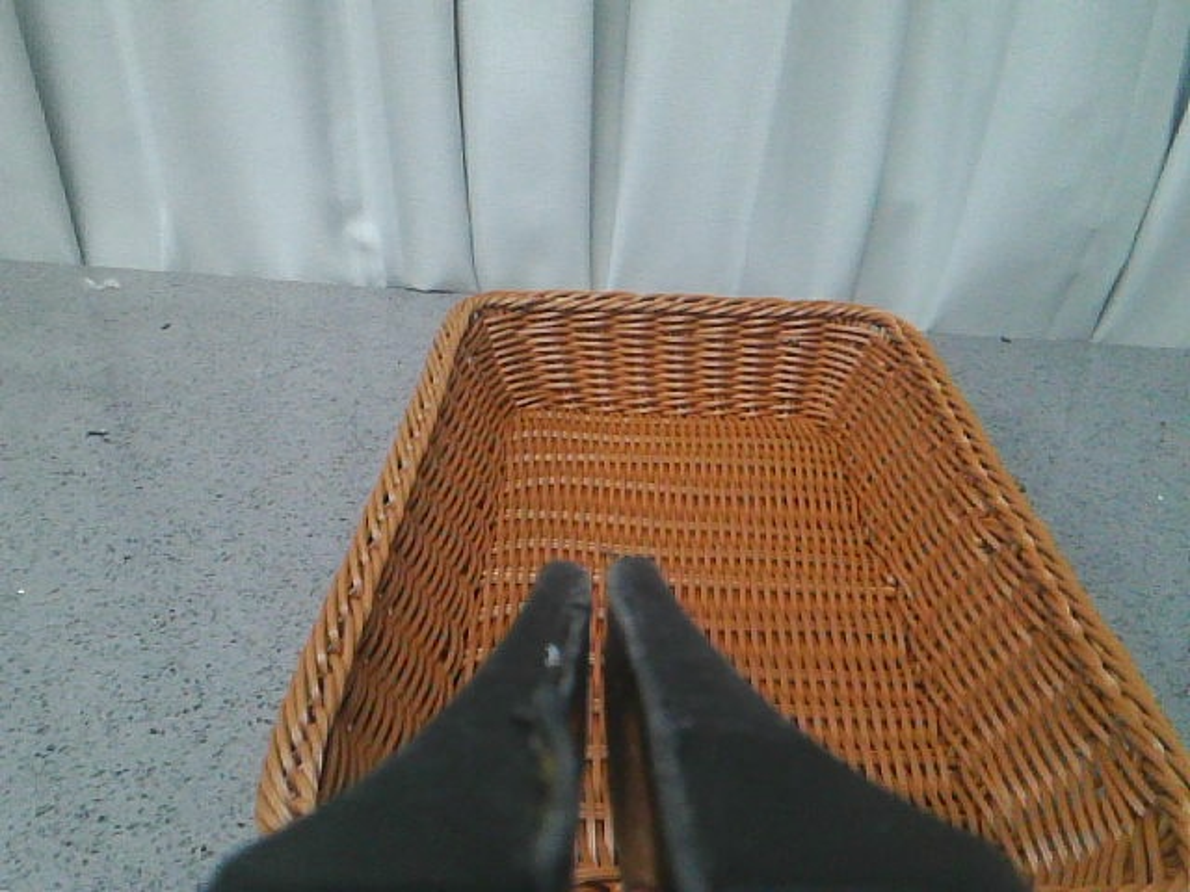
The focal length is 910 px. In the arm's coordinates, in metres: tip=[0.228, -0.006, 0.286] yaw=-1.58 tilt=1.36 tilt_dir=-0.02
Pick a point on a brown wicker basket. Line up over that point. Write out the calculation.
Brown wicker basket: at (787, 450)
Spot straight below the gripper: below the picture
Gap right in the picture ≈ 0.115 m
Gap up in the picture ≈ 0.303 m
Picture right, in the arm's axes = (cos(yaw), sin(yaw)) = (cos(-1.58), sin(-1.58)) = (-0.009, -1.000)
Picture up, in the arm's axes = (-sin(yaw), cos(yaw)) = (1.000, -0.009)
Move = gap right * picture right + gap up * picture up = 0.115 * (-0.009, -1.000) + 0.303 * (1.000, -0.009) = (0.302, -0.118) m
Target = tip + move = (0.228, -0.006) + (0.302, -0.118) = (0.530, -0.124) m
Distance to move = sqrt(0.302^2 + (-0.118)^2) = 0.324 m
Lined up before moving (within 0.02 m)? 0.324 >= 0.02, so no
